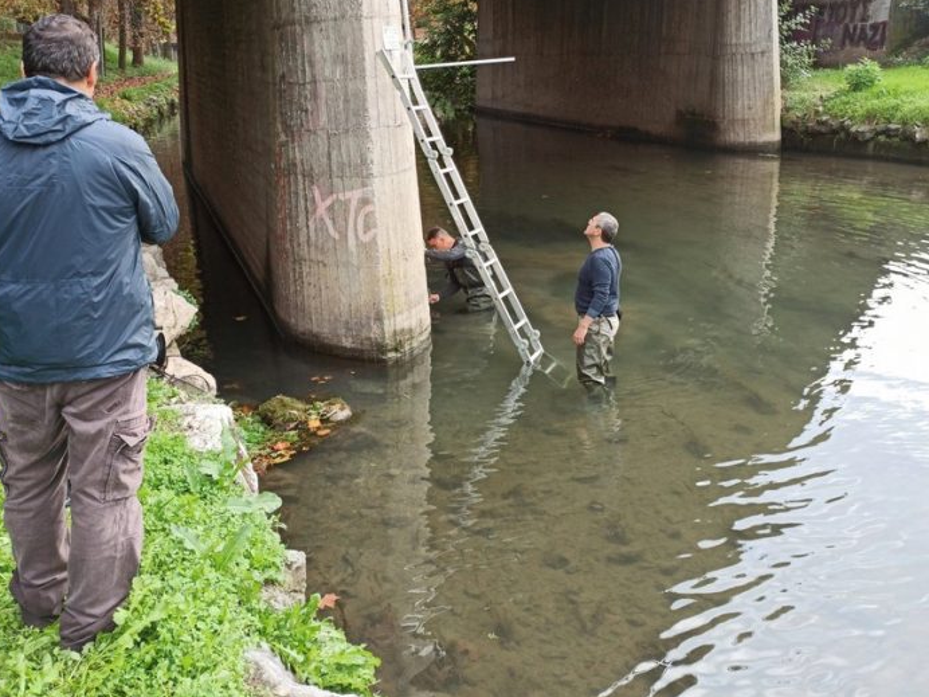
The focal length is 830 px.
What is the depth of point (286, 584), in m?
4.668
